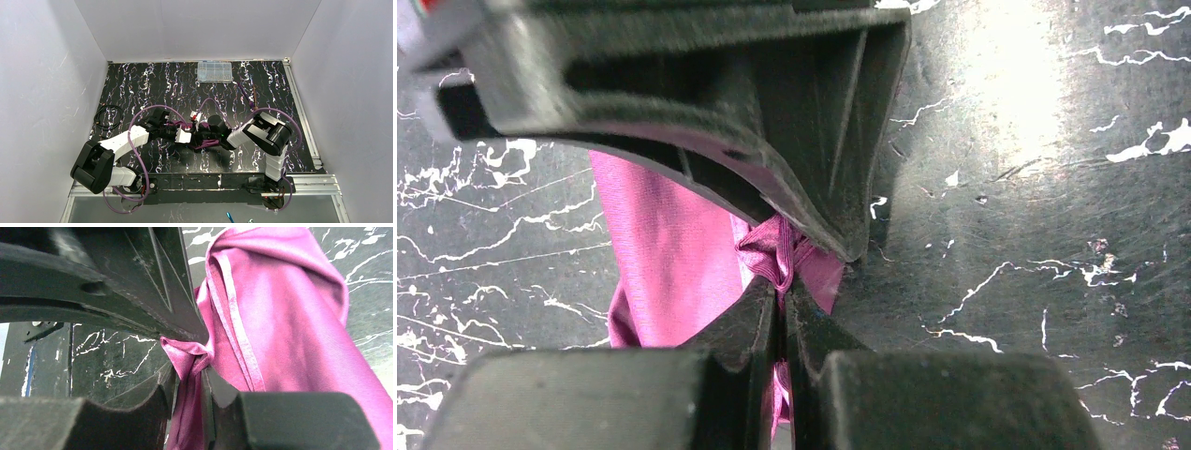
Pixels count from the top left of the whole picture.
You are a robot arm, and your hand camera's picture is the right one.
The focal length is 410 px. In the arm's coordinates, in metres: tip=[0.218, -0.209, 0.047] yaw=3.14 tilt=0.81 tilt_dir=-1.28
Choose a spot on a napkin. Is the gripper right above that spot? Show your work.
Napkin: pixel (668, 253)
Going straight down, the gripper lands at: (805, 260)
Gap right in the picture ≈ -0.060 m
Gap up in the picture ≈ 0.003 m
Picture right, in the arm's axes = (cos(yaw), sin(yaw)) = (cos(3.14), sin(3.14)) = (-1.000, 0.002)
Picture up, in the arm's axes = (-sin(yaw), cos(yaw)) = (-0.002, -1.000)
Move = gap right · picture right + gap up · picture up = -0.060 · (-1.000, 0.002) + 0.003 · (-0.002, -1.000) = (0.060, -0.003) m
New position = tip + move = (0.218, -0.209) + (0.060, -0.003) = (0.278, -0.212) m
Length of the move = √(0.060² + (-0.003)²) = 0.060 m
Lined up (within 0.02 m)? 0.060 ≥ 0.02, so no
